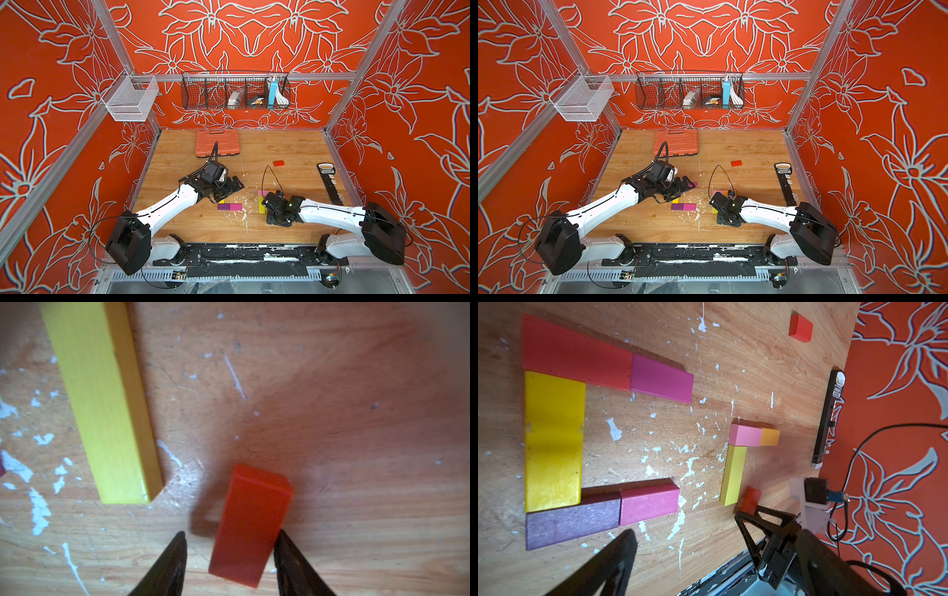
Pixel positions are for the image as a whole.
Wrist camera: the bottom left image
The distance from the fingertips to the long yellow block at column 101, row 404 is 9 centimetres.
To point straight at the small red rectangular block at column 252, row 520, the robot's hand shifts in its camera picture up.
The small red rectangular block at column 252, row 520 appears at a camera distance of 8 centimetres.
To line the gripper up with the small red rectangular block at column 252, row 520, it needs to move 1 centimetre right.
